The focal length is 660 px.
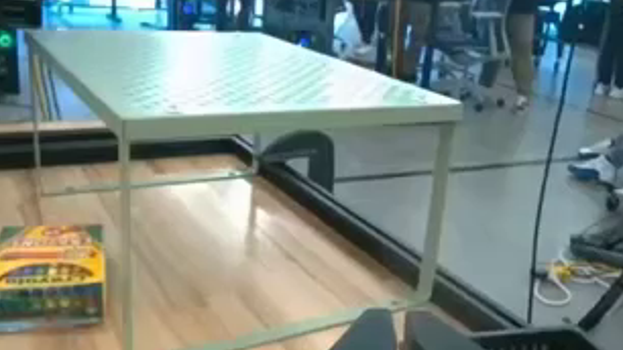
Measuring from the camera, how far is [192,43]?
0.606 m

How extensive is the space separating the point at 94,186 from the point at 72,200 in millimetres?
44

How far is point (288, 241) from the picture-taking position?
1.936ft

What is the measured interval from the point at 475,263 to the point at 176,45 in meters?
2.114

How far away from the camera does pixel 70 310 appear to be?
43.0 centimetres

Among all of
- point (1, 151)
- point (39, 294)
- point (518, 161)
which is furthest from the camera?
point (518, 161)

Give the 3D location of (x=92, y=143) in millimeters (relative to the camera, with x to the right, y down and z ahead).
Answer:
(-244, -34, 760)

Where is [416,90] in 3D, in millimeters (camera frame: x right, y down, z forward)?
(75, -59, 471)

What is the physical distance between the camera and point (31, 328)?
42.2 centimetres

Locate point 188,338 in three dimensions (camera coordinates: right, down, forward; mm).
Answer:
(-79, 107, 427)

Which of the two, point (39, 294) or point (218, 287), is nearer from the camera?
point (39, 294)

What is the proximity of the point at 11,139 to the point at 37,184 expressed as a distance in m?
0.103

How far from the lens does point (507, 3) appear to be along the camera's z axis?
12.330 feet

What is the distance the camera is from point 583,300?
89.92 inches

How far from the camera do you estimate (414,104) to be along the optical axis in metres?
0.432

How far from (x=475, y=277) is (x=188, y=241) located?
198.8 cm

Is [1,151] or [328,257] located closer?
[328,257]

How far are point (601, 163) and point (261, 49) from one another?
11.224 feet

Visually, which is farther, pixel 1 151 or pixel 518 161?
pixel 518 161

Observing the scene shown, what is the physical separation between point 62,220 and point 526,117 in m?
4.450

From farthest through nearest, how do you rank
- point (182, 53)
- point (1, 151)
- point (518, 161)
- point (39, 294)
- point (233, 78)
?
point (518, 161) → point (1, 151) → point (182, 53) → point (233, 78) → point (39, 294)

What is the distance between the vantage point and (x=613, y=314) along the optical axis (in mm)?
2191

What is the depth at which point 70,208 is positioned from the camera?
24.27 inches
